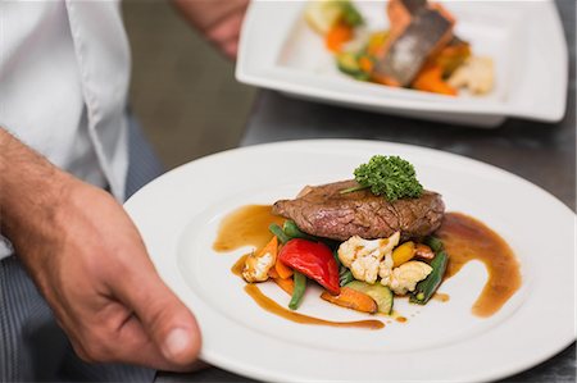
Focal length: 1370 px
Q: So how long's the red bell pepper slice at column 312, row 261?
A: 4.6cm
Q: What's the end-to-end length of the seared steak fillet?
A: 11.2cm
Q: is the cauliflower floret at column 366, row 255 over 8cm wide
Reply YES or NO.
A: NO
